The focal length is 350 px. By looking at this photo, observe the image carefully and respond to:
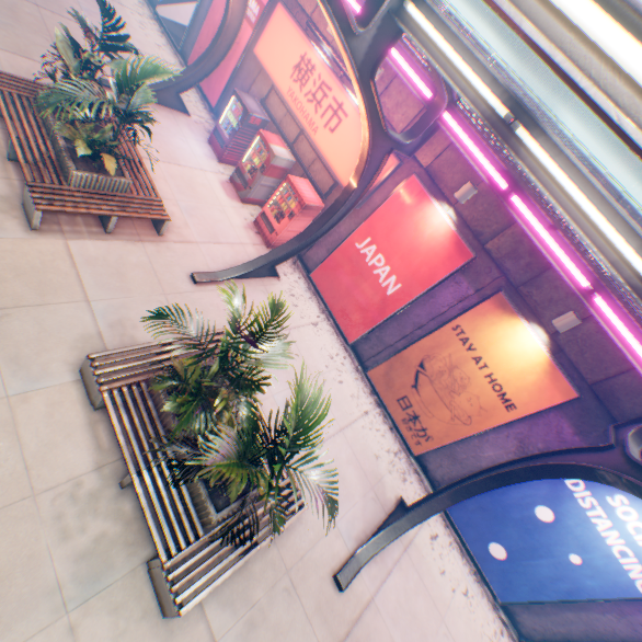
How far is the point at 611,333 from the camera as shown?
629 cm

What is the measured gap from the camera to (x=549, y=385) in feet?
25.4

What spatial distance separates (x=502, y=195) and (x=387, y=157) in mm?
2534

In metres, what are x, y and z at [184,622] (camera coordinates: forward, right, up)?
(5.10, -1.97, -4.33)

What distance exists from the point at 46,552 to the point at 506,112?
794 centimetres

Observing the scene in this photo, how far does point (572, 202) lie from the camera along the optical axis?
3.94m

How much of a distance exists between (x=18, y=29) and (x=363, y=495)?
15.2 meters

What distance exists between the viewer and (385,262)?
31.7 ft

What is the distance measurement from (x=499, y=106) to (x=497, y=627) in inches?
449

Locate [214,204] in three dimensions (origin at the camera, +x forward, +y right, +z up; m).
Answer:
(10.55, -3.29, 3.59)

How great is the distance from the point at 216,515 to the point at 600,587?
27.3ft

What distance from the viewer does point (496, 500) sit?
8.79m

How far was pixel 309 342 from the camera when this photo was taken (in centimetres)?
1004

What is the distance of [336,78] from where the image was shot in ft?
31.4

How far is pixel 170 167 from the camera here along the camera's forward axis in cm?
1014

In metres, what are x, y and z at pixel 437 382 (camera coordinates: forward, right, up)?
(9.25, 3.01, -1.59)

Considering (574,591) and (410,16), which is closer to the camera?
(410,16)

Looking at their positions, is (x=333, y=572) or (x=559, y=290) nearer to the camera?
(x=333, y=572)

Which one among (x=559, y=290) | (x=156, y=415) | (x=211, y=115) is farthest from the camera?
(x=211, y=115)

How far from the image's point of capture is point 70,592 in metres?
4.50

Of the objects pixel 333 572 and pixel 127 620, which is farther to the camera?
pixel 333 572

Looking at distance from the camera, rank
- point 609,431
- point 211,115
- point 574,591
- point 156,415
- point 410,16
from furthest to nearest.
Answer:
point 211,115 > point 574,591 > point 609,431 > point 156,415 > point 410,16

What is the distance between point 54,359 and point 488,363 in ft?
28.8
